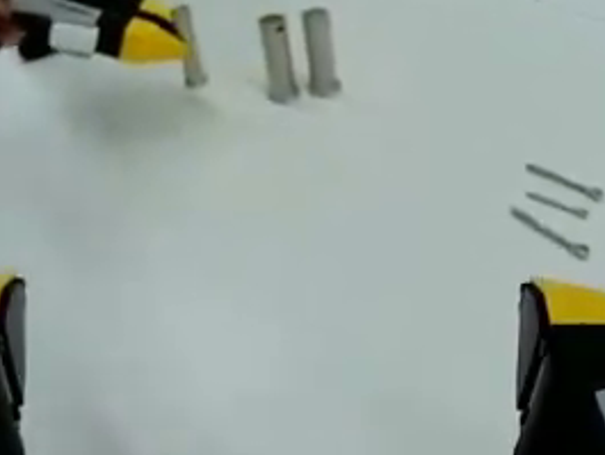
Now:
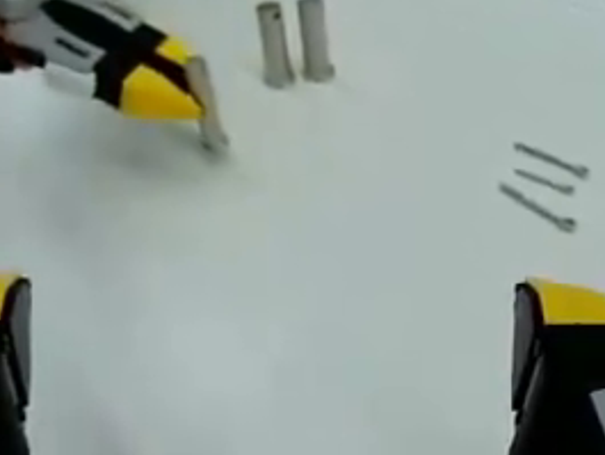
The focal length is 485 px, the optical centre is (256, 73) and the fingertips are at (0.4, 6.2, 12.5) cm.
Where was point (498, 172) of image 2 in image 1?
[510, 196]
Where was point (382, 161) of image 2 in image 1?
[389, 179]
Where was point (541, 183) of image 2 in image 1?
[554, 206]
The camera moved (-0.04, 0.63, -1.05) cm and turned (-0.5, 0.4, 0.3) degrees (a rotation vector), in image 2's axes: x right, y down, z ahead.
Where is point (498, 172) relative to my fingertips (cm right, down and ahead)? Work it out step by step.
In image 1: (510, 196)
Lens distortion: too large to triangulate
Estimated depth ≈ 25.6 cm
Right of the camera ≈ 14.3 cm
Down from the camera ≈ 5.8 cm
From the fingertips = (right, down, depth) − fingertips = (14.3, 5.8, 25.6) − (0.4, 6.2, 12.5) = (13.9, -0.4, 13.1) cm
Is that point where the fingertips would close? no
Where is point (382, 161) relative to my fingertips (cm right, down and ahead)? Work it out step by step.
In image 1: (389, 179)
Lens distortion: too large to triangulate
Estimated depth ≈ 28.6 cm
Right of the camera ≈ 7.7 cm
Down from the camera ≈ 5.3 cm
From the fingertips = (right, down, depth) − fingertips = (7.7, 5.3, 28.6) − (0.4, 6.2, 12.5) = (7.3, -0.9, 16.1) cm
Is that point where the fingertips would close? no
